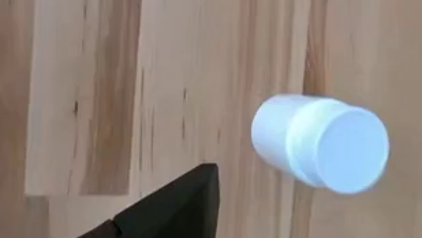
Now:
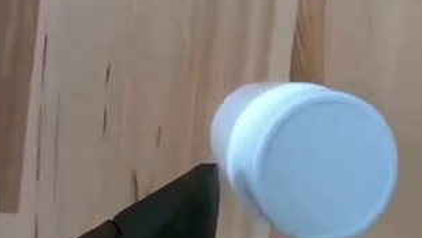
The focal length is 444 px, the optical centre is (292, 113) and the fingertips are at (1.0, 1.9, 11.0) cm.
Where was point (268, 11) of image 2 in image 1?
[287, 44]
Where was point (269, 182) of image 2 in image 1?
[322, 169]
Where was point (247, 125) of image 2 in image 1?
[301, 132]
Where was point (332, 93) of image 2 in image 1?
[351, 109]
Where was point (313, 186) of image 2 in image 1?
[344, 166]
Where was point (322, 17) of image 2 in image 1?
[323, 45]
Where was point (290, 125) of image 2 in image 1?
[330, 132]
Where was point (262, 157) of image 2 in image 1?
[317, 154]
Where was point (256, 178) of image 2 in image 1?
[316, 162]
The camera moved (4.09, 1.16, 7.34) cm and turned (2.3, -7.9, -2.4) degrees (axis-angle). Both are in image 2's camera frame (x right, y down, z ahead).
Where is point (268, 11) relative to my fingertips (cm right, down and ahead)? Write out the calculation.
Same point in image 1: (287, 44)
Lens distortion: small
Corrected for the turn = (287, 44) rotated by (-2.3, 7.9, 2.4) degrees = (351, 63)
Disparity in x = 351 - 268 = 83 px
Pixels from centre = 351 - 292 = 59 px
Depth = (focal length * move right - pixels from centre * move ahead) / disparity = (444 * 4.09 - 59 * 7.34) / 83 = (1815.96 - 433.06) / 83 = 1382.9 / 83 = 16.7 cm
Right of the camera = (x - centre x) * depth / focal length = (268 - 292) * 16.7 / 444 = -0.9 cm
Down from the camera = (y - centre y) * depth / focal length = (11 - 113) * 16.7 / 444 = -3.8 cm
Offset = (right, down, depth) - fingertips = (-0.9, -3.8, 16.7) - (1.0, 1.9, 11.0) = (-1.9, -5.7, 5.7) cm
Would the fingertips close on that exact spot? no
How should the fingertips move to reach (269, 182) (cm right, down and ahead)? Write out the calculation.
Same point in image 1: (322, 169)
Lens distortion: small
Corrected for the turn = (322, 169) rotated by (-2.3, 7.9, 2.4) degrees = (382, 191)
Disparity in x = 382 - 269 = 113 px
Pixels from centre = 382 - 292 = 90 px
Depth = (focal length * move right - pixels from centre * move ahead) / disparity = (444 * 4.09 - 90 * 7.34) / 113 = (1815.96 - 660.6) / 113 = 1155.36 / 113 = 10.2 cm
Right of the camera = (x - centre x) * depth / focal length = (269 - 292) * 10.2 / 444 = -0.5 cm
Down from the camera = (y - centre y) * depth / focal length = (182 - 113) * 10.2 / 444 = 1.6 cm
Offset = (right, down, depth) - fingertips = (-0.5, 1.6, 10.2) - (1.0, 1.9, 11.0) = (-1.5, -0.3, -0.8) cm
Would the fingertips close on that exact spot? yes
